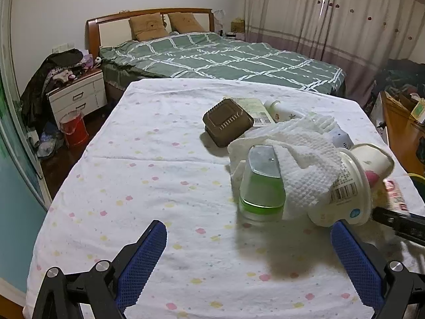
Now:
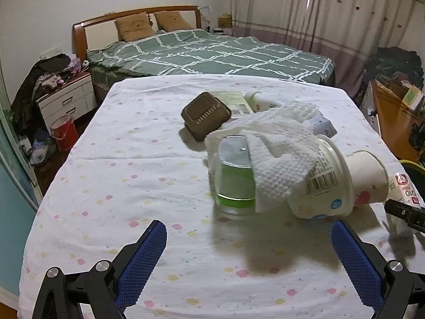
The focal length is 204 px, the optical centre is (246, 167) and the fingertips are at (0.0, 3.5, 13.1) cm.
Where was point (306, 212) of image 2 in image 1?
[327, 220]
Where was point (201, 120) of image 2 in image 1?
[224, 127]
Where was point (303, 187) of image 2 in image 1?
[327, 197]
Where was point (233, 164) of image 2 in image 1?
[263, 173]
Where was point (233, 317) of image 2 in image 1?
out of view
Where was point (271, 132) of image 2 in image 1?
[296, 143]
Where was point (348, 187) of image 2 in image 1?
[367, 198]
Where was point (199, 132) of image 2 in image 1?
[221, 138]
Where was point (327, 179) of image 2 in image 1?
[349, 190]
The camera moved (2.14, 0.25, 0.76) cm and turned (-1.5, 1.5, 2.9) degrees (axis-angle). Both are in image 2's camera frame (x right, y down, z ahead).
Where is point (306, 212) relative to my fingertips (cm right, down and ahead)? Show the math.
Same point in image 1: (327, 220)
Lens distortion: too large to triangulate
Depth by eye ≈ 19.0 cm
Right of the camera ≈ 5.8 cm
Down from the camera ≈ 4.4 cm
From the fingertips = (right, down, depth) − fingertips = (5.8, 4.4, 19.0) − (0.0, 3.5, 13.1) = (5.8, 0.9, 5.9) cm
Between the fingers? no
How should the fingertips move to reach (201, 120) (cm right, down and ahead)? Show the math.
Same point in image 1: (224, 127)
Lens distortion: too large to triangulate
Depth by eye ≈ 28.5 cm
Right of the camera ≈ -6.5 cm
Down from the camera ≈ -6.7 cm
From the fingertips = (right, down, depth) − fingertips = (-6.5, -6.7, 28.5) − (0.0, 3.5, 13.1) = (-6.5, -10.2, 15.4) cm
Between the fingers? no
